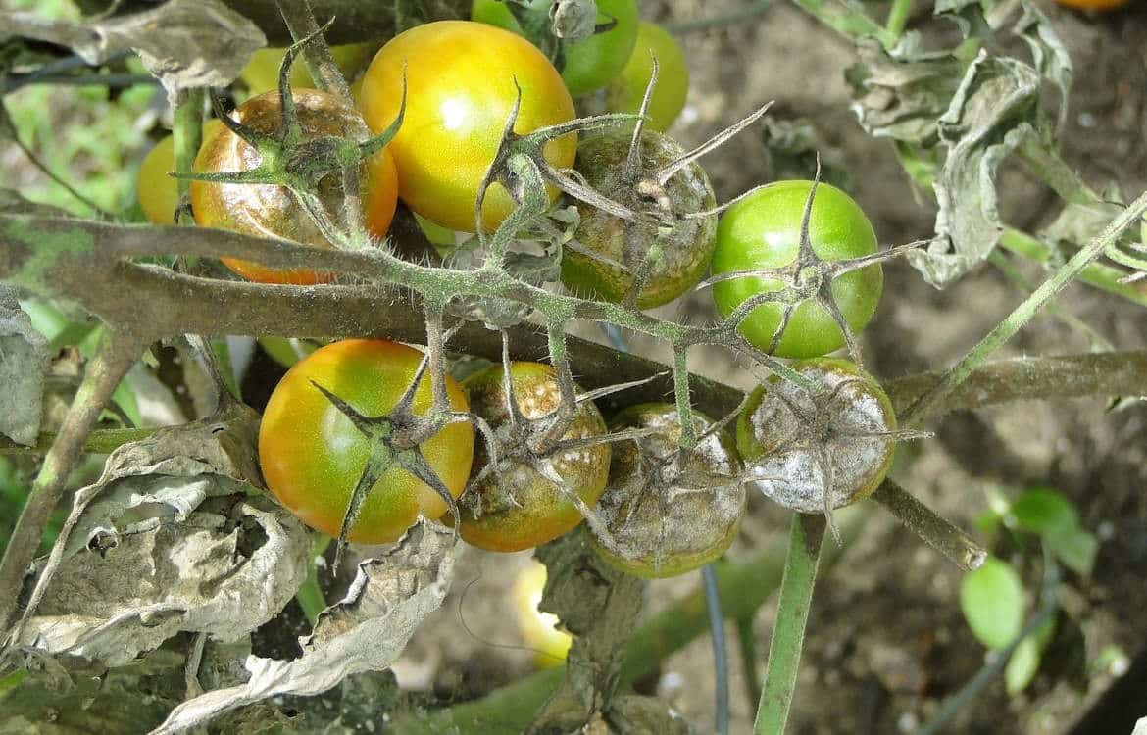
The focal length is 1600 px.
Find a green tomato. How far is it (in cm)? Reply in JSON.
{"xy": [779, 248], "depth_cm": 28.7}
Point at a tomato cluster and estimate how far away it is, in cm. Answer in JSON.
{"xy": [611, 252], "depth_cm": 28.2}
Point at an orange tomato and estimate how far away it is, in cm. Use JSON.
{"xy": [278, 200], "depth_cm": 25.2}
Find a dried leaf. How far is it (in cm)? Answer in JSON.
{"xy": [346, 628], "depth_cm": 24.5}
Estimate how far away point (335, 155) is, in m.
0.235
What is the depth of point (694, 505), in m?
0.286
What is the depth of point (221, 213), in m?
0.253
